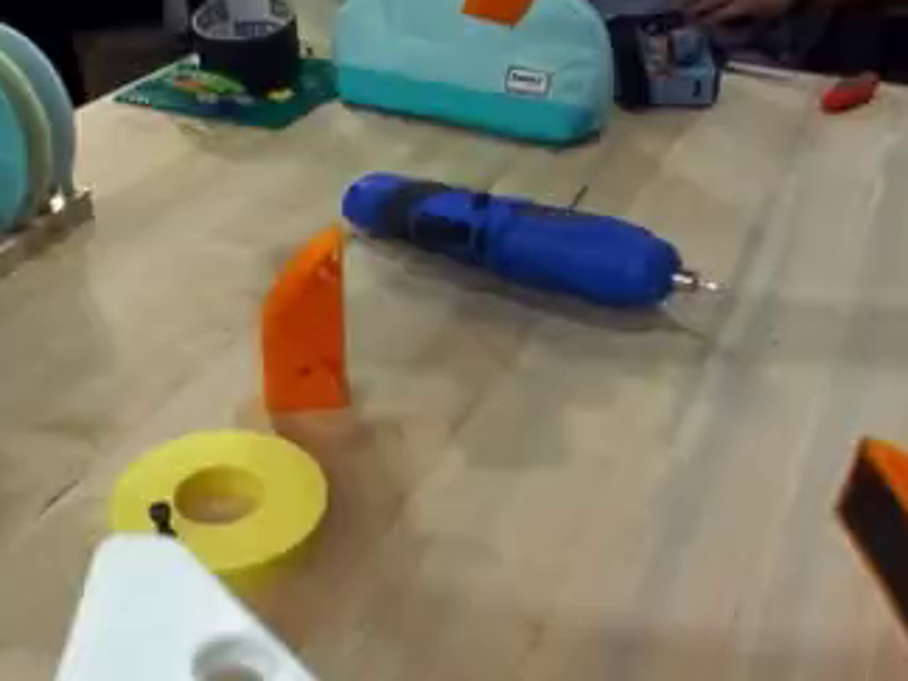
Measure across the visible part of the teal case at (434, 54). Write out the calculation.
Actual span ≈ 22.5 cm
Endpoints: (332, 44), (611, 73)
Span in pixels = √((611 - 332)² + (73 - 44)²) = 281 px
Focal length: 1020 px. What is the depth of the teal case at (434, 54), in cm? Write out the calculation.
Distance = focal length · actual span / span in pixels = 1020 · 22.5 / 281 = 81.7 cm
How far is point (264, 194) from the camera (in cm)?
69.8
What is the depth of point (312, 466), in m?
0.433
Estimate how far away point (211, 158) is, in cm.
75.6
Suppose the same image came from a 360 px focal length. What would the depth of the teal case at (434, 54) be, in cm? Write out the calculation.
Distance = focal length · actual span / span in pixels = 360 · 22.5 / 281 = 28.8 cm
